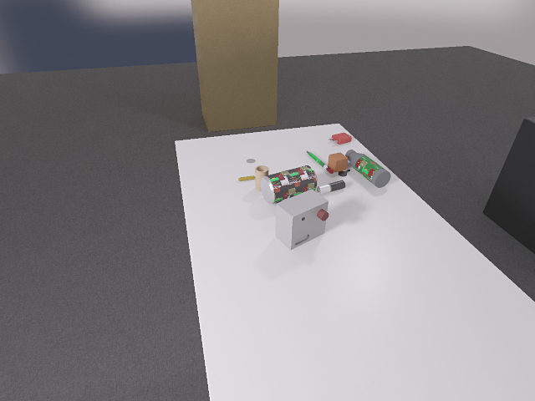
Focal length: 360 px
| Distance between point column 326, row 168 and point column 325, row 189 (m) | 0.117 |
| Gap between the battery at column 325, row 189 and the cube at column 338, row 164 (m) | 0.064 |
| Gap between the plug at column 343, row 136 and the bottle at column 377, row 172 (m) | 0.099 |
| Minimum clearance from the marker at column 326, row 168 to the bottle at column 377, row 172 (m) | 0.052 |
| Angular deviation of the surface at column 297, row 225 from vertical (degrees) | 0 |
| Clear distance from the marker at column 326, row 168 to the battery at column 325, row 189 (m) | 0.058 |
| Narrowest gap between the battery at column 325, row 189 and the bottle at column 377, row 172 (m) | 0.066 |
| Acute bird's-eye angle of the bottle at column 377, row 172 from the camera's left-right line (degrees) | 67 |
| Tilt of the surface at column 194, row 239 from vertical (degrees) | 90 |
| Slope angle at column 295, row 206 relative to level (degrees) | 0 |
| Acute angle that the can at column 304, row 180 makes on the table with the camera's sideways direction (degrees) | 27 |
